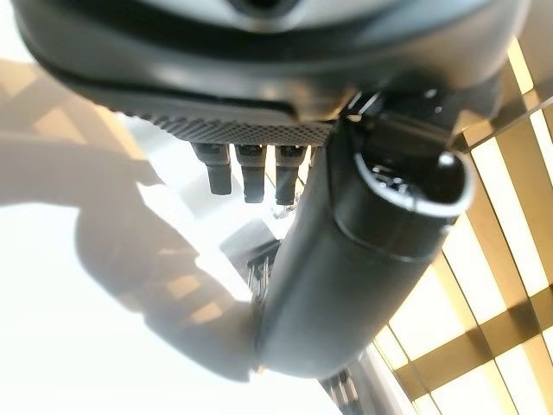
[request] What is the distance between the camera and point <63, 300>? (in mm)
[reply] around 66 mm
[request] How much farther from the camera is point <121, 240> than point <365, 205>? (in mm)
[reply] around 40 mm
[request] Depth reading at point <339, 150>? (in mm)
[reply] around 52 mm
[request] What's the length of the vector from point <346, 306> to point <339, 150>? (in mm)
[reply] around 38 mm
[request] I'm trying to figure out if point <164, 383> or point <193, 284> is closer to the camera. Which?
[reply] point <164, 383>
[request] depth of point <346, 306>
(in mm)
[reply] around 66 mm
